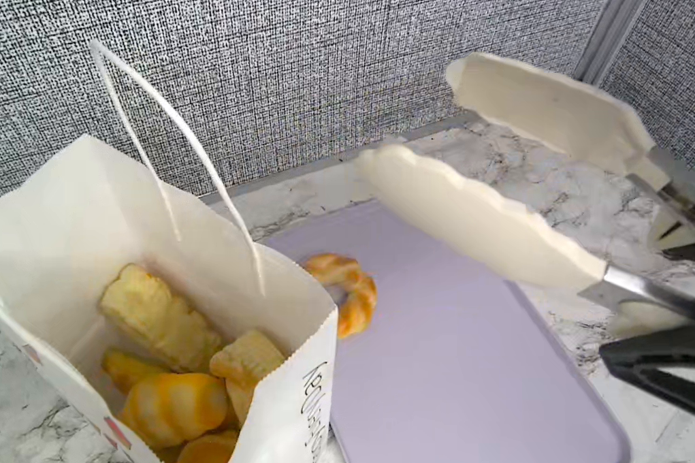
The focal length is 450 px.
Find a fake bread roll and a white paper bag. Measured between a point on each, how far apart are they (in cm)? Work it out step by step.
Fake bread roll: pixel (175, 404), depth ~ 34.3 cm
White paper bag: pixel (94, 214), depth ~ 34.1 cm
Difference in the image plane ~ 14.7 cm
Depth difference = 34.3 - 34.1 = 0.2 cm
Straight-line distance = sqrt(difference in the image plane**2 + depth difference**2) = sqrt(14.7**2 + 0.2**2) = 14.7 cm
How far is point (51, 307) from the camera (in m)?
0.35
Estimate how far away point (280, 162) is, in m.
0.69
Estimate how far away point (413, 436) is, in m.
0.46
